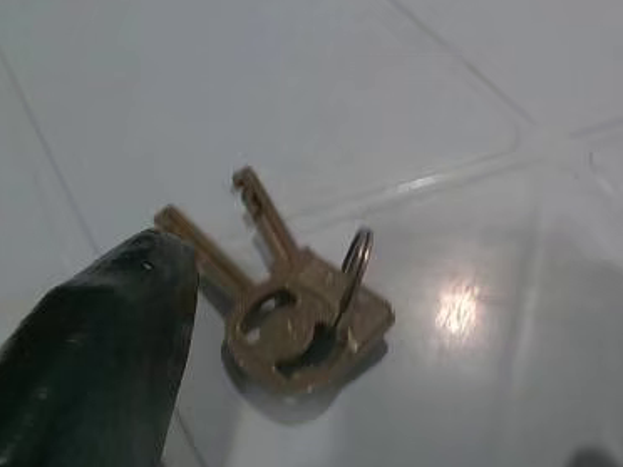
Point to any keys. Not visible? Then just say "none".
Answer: (297,315)
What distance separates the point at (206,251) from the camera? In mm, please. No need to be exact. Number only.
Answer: 141
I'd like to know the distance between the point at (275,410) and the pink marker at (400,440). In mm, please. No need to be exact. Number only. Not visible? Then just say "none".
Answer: none
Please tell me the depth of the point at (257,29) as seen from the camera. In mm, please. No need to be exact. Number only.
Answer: 198
